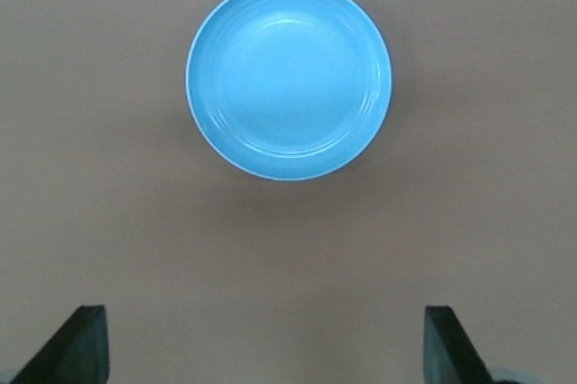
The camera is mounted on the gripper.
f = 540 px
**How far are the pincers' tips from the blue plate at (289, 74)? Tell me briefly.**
I'd put it at 15.1 in.

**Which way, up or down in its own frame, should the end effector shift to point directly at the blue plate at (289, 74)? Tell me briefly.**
Go up.

